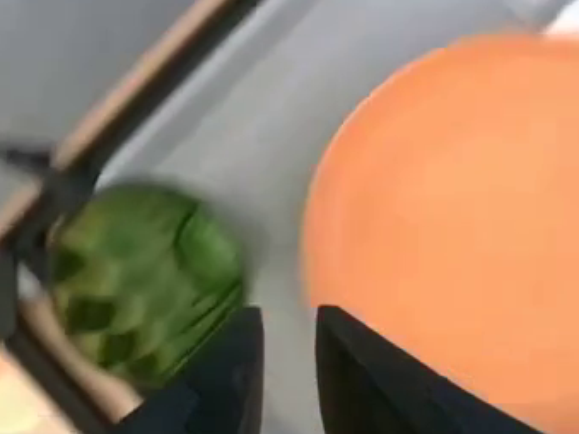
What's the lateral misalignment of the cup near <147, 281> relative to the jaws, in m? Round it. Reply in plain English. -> The left/right displacement of the cup near <147, 281> relative to the tool tip is 0.07 metres to the left.
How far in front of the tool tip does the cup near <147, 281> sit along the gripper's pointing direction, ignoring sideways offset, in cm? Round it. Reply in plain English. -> The axial distance from the jaws to the cup near <147, 281> is 24 centimetres.
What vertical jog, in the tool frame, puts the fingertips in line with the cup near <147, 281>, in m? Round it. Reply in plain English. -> The TCP, moving up or down in the end effector's frame to center on the cup near <147, 281>, needs to go 0.10 metres down.
